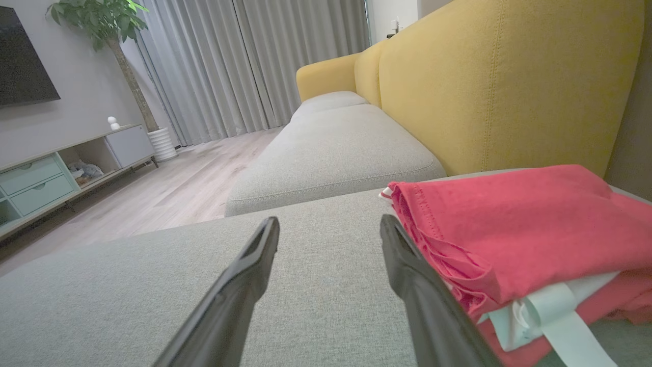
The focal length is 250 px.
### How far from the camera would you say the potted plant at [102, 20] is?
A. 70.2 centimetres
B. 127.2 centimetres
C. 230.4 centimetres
C

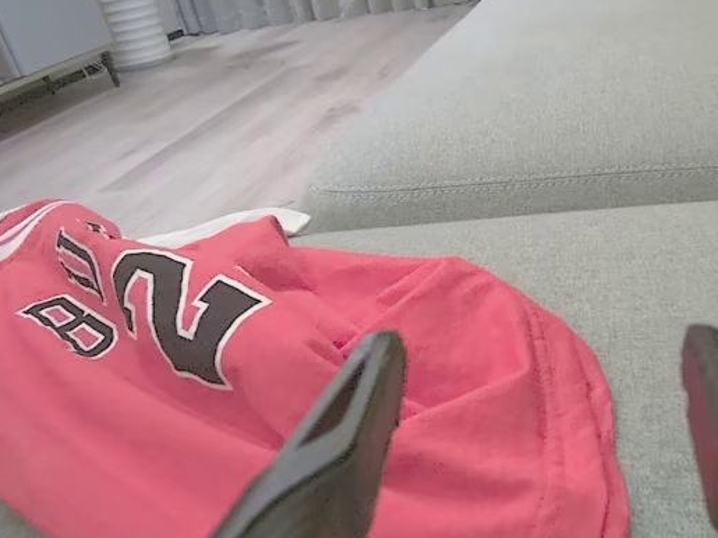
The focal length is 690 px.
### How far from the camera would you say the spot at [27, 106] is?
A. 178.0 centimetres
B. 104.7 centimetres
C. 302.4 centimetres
C

